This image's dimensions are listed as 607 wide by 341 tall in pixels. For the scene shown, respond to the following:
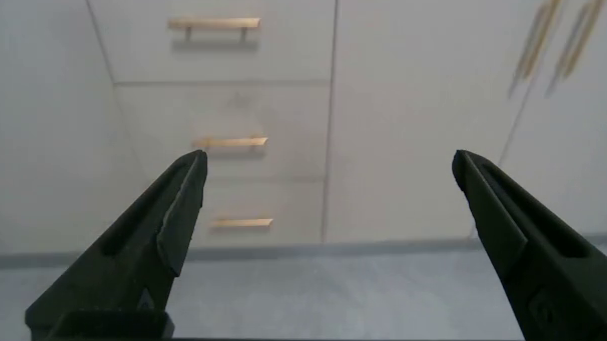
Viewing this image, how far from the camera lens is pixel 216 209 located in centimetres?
78.0

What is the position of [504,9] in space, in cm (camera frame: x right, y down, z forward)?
(35.7, -28.7, 55.7)

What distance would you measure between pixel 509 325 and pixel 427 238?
0.904ft

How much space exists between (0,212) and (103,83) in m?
0.466

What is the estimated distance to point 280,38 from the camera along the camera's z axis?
0.559 meters

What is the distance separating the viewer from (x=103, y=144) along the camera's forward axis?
663 millimetres

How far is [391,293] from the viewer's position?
849mm

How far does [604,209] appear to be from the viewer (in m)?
0.913

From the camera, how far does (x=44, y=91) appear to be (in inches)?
23.37

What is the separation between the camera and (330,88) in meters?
0.618

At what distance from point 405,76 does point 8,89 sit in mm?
735

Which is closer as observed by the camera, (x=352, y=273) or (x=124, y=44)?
(x=124, y=44)

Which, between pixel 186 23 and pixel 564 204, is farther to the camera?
pixel 564 204

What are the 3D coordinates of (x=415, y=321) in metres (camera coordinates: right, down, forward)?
(0.276, 0.373, 0.791)

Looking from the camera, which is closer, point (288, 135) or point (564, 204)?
point (288, 135)

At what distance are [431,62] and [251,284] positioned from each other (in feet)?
2.270

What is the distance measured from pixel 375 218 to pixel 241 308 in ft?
1.345

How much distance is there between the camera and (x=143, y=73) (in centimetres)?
58.1

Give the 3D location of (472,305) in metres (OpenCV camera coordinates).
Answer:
(0.434, 0.347, 0.819)

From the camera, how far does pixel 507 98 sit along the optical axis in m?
0.672

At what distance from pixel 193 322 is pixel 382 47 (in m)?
0.762
